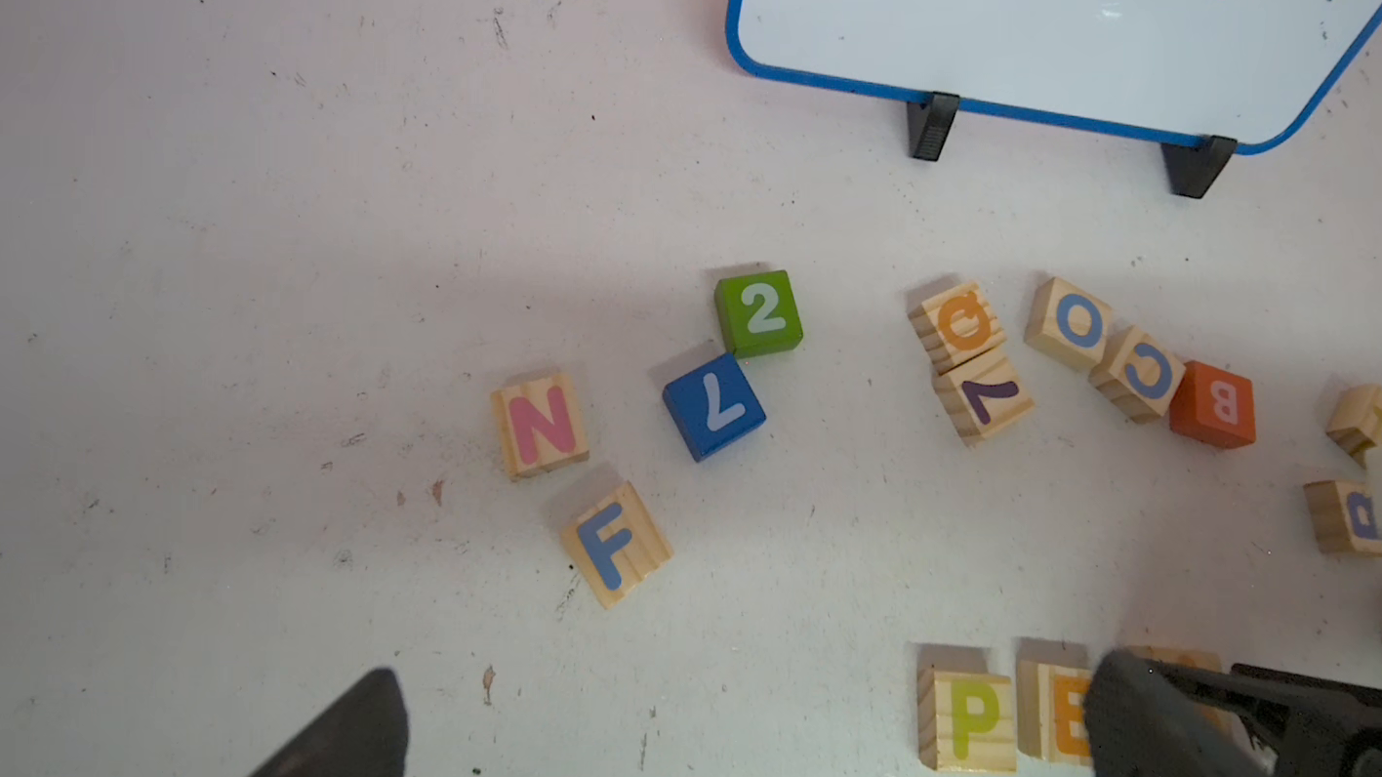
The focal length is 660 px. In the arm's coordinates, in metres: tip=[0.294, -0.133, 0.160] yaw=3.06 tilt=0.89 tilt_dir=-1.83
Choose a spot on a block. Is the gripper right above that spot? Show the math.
Block: pixel (713, 405)
Going straight down, the gripper lands at: (628, 666)
Error right in the picture: about 0.026 m
Error up in the picture: about 0.084 m
Picture right, in the arm's axes = (cos(yaw), sin(yaw)) = (cos(3.06), sin(3.06)) = (-0.997, 0.082)
Picture up, in the arm's axes = (-sin(yaw), cos(yaw)) = (-0.082, -0.997)
Move = error right * picture right + error up * picture up = 0.026 * (-0.997, 0.082) + 0.084 * (-0.082, -0.997) = (-0.033, -0.082) m
New position = tip + move = (0.294, -0.133) + (-0.033, -0.082) = (0.261, -0.215) m
Length of the move = sqrt((-0.033)^2 + (-0.082)^2) = 0.088 m
Lined up (within 0.02 m)? 0.088 >= 0.02, so no
